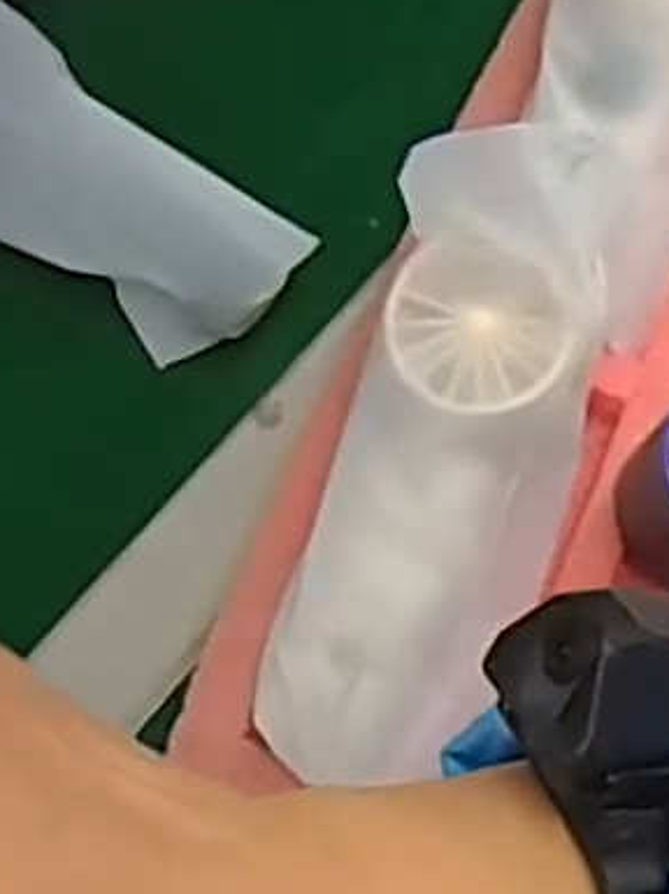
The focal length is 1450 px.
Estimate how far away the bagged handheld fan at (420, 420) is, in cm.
41.4
